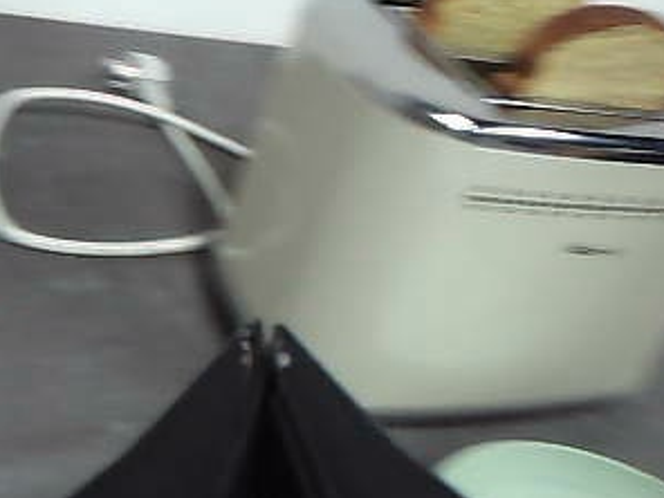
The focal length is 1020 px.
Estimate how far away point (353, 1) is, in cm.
51.5
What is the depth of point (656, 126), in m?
0.471
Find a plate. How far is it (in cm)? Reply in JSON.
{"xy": [584, 496], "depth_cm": 49.1}
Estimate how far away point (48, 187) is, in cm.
62.6
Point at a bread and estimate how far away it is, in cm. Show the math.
Pixel: (606, 54)
Opposite edges: (592, 111), (598, 5)
Apparent span = sqrt((598 - 592)^2 + (111 - 5)^2) = 106 px
True span: about 4.9 cm
Distance from the camera = focal length * true span / apparent span = 1020 * 4.9 / 106 = 47.2 cm
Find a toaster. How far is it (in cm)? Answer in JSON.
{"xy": [494, 254], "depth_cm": 45.4}
